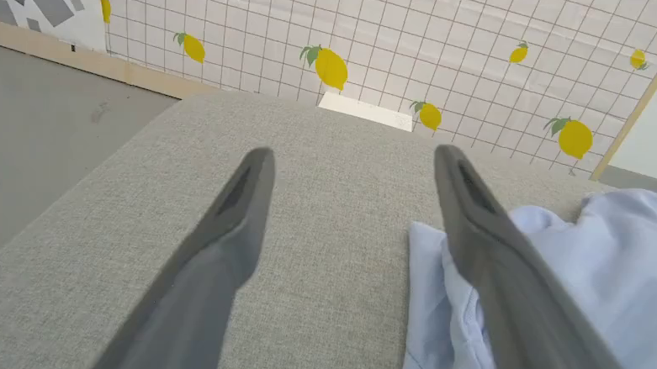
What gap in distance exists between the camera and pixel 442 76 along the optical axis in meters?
0.86

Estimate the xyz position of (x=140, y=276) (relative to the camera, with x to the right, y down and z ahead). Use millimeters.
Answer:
(-108, 53, 250)

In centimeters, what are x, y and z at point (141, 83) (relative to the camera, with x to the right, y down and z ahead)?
(-45.7, -24.8, 100.3)

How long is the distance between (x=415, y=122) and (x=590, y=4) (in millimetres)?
405

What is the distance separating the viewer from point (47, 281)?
243mm

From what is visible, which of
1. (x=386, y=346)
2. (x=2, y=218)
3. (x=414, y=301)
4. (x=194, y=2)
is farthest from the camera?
(x=194, y=2)

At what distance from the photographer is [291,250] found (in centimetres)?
28.3

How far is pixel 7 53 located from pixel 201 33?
54.7 cm

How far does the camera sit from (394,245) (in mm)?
303

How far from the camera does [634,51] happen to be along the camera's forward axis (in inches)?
29.60

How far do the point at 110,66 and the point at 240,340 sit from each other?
3.199 feet

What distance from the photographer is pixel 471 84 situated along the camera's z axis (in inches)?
33.57

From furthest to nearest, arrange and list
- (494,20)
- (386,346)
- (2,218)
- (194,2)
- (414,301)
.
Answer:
1. (194,2)
2. (494,20)
3. (2,218)
4. (414,301)
5. (386,346)

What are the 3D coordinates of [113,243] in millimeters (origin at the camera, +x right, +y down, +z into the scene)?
(-134, 36, 268)

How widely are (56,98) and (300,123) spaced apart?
79.4cm

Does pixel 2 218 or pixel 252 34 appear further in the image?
pixel 252 34

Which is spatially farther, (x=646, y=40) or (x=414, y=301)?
(x=646, y=40)

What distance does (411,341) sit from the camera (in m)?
0.24

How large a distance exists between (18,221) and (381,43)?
0.72m

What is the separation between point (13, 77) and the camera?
95.5 cm

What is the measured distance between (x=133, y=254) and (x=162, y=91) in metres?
0.84

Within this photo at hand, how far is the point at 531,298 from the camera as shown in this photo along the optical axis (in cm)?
6.9
